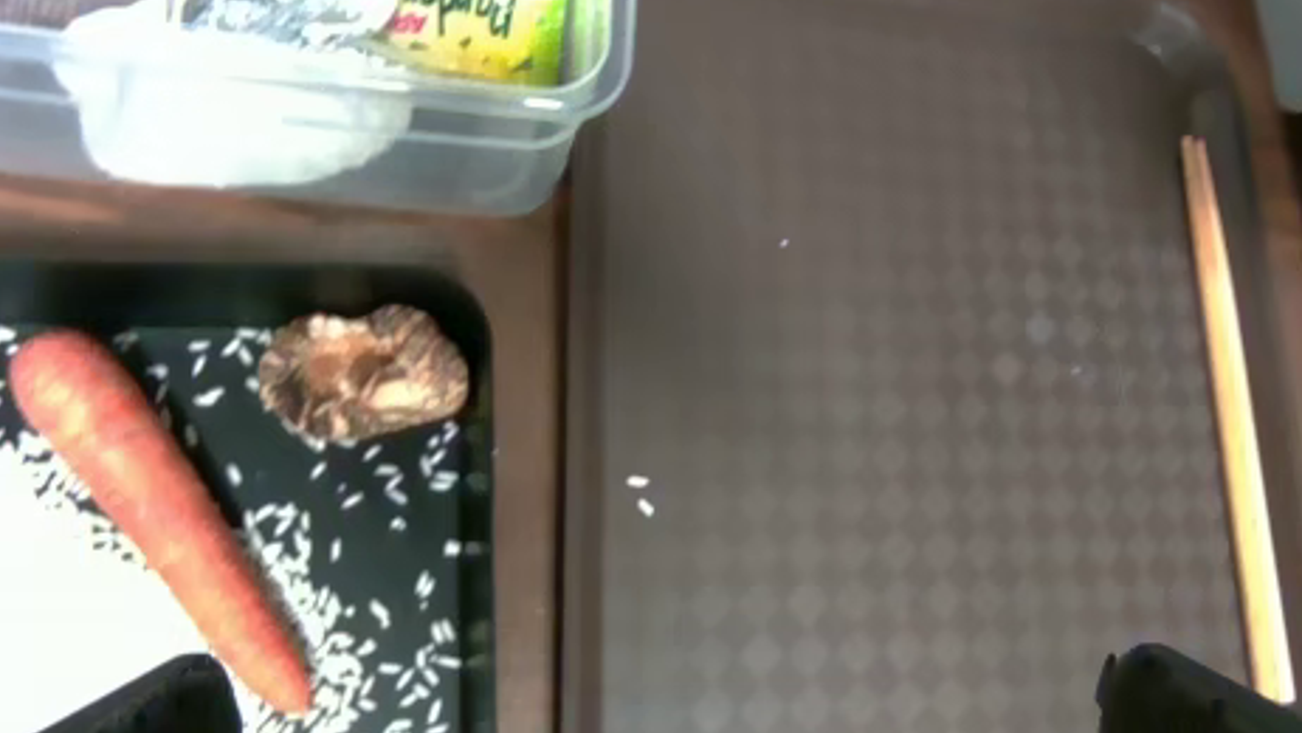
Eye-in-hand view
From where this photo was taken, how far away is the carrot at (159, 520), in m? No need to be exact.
Maybe 0.27 metres.
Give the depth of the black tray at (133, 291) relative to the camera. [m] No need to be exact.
The camera is 0.29 metres from the black tray at (133, 291).
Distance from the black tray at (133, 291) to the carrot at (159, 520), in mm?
Close to 73 millimetres.
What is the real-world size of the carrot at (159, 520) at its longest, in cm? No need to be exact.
13 centimetres, roughly.
